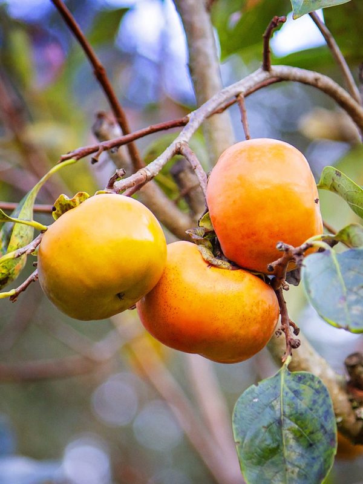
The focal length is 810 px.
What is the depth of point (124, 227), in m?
0.39
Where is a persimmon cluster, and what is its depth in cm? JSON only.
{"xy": [178, 272], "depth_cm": 41.8}
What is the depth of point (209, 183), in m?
0.43
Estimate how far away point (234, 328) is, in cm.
40.9
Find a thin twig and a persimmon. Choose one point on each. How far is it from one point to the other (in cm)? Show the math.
Thin twig: at (123, 139), depth ≈ 45.1 cm
Persimmon: at (209, 308), depth ≈ 40.8 cm
Gap across the image ≈ 10.2 cm
Depth gap = 45.1 - 40.8 = 4.3 cm
Distance = sqrt(gap across the image^2 + depth gap^2) = sqrt(10.2^2 + 4.3^2) = 11.1 cm
